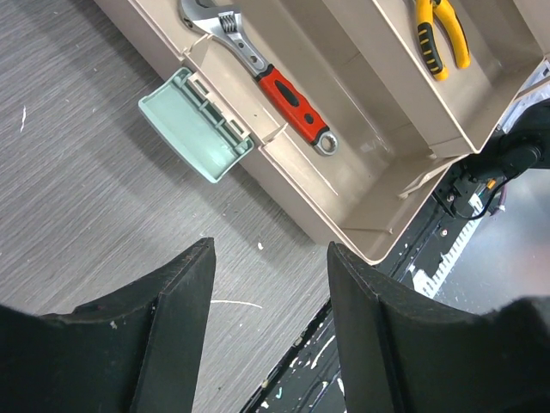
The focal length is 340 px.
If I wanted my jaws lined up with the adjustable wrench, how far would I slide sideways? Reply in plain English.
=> Around 79 millimeters left.
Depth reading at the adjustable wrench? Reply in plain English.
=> Approximately 371 millimeters.
